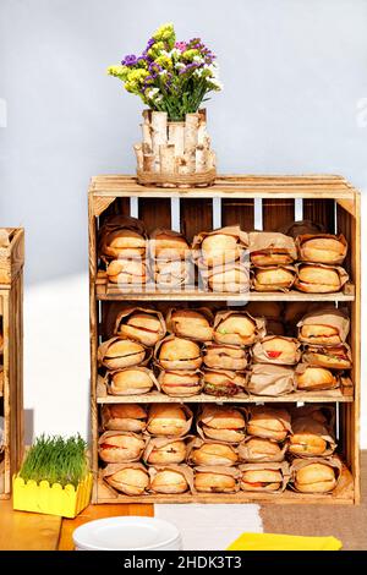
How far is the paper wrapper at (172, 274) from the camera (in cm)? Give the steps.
Opposite edges: (154, 274), (194, 274)
Physical span ≈ 16.6 cm
Span in pixels = 194 − 154 = 40 px
Focal length ≈ 1300 px
Depth = focal length × physical span / span in pixels = 1300 × 16.6 / 40 = 539.5 cm
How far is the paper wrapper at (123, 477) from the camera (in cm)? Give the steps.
Opposite edges: (102, 479), (149, 479)
Physical span ≈ 19.3 cm
Span in pixels = 149 − 102 = 47 px
Depth = focal length × physical span / span in pixels = 1300 × 19.3 / 47 = 533.8 cm
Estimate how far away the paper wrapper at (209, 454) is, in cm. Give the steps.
Opposite edges: (188, 450), (237, 459)
Physical span ≈ 21.1 cm
Span in pixels = √((237 − 188)² + (459 − 450)²) = 50 px
Depth = focal length × physical span / span in pixels = 1300 × 21.1 / 50 = 548.6 cm
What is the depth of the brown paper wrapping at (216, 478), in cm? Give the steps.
Opposite edges: (193, 479), (239, 479)
Physical span ≈ 18.9 cm
Span in pixels = 239 − 193 = 46 px
Depth = focal length × physical span / span in pixels = 1300 × 18.9 / 46 = 534.1 cm
